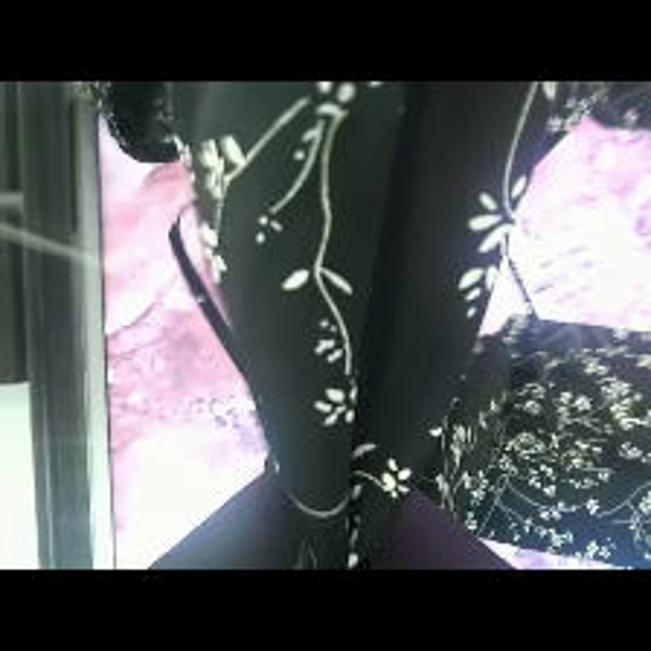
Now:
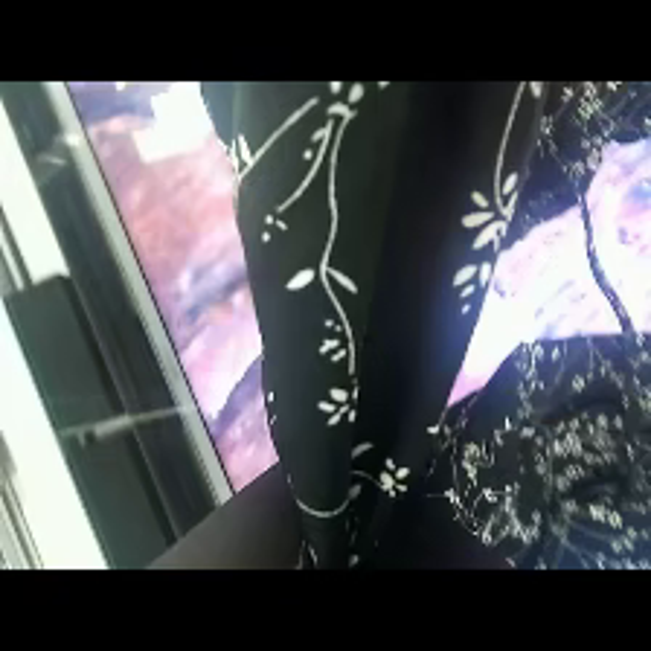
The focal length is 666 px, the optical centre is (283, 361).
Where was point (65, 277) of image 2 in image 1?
out of view
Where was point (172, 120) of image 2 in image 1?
out of view
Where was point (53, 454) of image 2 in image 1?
out of view
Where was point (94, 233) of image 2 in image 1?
out of view
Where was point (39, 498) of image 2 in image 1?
out of view
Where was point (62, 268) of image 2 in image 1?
out of view
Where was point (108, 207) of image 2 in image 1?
out of view
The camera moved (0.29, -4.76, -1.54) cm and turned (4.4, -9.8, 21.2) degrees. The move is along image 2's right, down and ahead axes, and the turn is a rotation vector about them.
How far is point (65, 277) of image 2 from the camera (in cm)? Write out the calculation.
Same point in image 1: out of view, so can't triangulate
Depth ≈ 40.7 cm
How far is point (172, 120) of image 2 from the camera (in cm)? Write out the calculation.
Same point in image 1: out of view, so can't triangulate
Depth ≈ 39.4 cm
